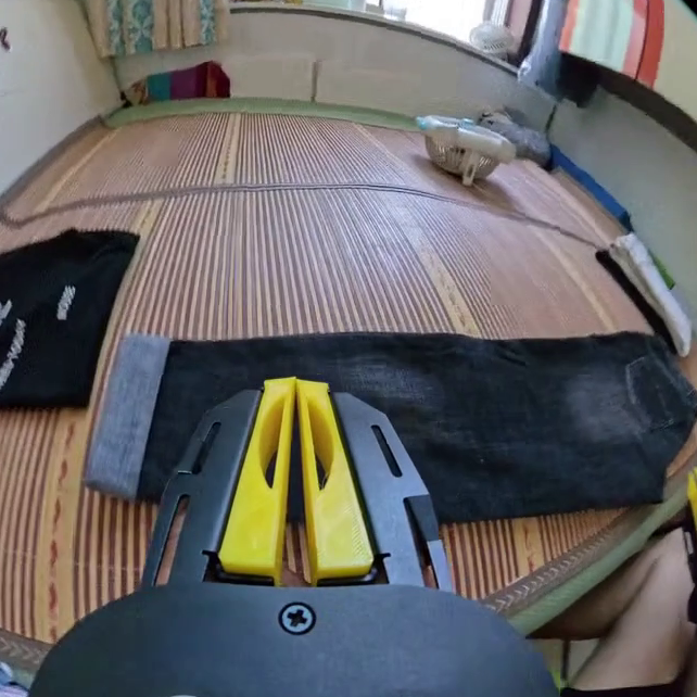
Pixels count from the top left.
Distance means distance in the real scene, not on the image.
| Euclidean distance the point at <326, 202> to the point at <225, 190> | 0.282 m |
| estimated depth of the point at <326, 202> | 0.763 m |
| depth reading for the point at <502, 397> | 0.483 m |
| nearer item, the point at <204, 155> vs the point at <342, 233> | the point at <342, 233> |
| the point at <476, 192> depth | 1.145 m |
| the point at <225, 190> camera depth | 0.745 m |
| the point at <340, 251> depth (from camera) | 0.627 m |
